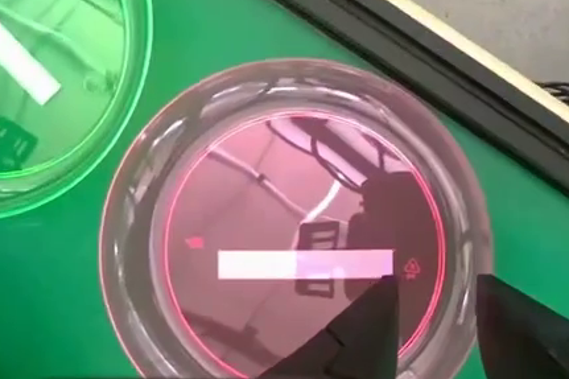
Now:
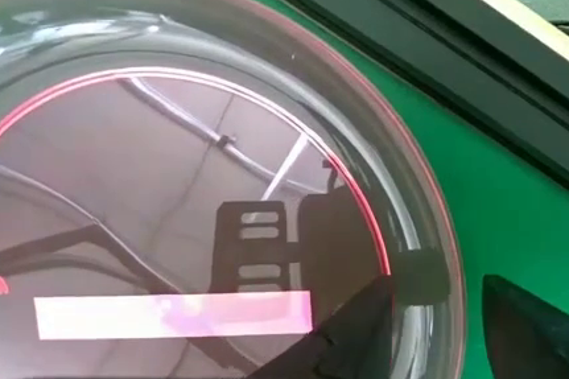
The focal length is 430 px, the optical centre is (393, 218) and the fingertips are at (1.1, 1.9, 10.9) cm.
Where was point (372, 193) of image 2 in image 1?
[432, 186]
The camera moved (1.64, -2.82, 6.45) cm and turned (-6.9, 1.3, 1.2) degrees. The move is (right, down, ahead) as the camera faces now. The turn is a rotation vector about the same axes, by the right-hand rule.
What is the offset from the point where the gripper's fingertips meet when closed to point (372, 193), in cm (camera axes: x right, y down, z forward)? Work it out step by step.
In image 1: (432, 186)
Lens distortion: small
Corrected for the turn = (432, 186) rotated by (6.9, -1.3, -1.2) degrees = (421, 133)
Disparity in y = 133 - 193 = -60 px
Pixels from centre = 133 - 218 = -85 px
Depth = (focal length · move down - pixels from centre · move ahead) / disparity = (430 · (-2.82) - (-85) · 6.45) / (-60) = (-1212.6 - (-548.25)) / (-60) = -664.35 / (-60) = 11.1 cm
Right of the camera = (x - centre x) · depth / focal length = (372 - 393) · 11.1 / 430 = -0.5 cm
Down from the camera = (y - centre y) · depth / focal length = (193 - 218) · 11.1 / 430 = -0.6 cm
Offset = (right, down, depth) - fingertips = (-0.5, -0.6, 11.1) - (1.1, 1.9, 10.9) = (-1.6, -2.5, 0.2) cm
Between the fingers? no
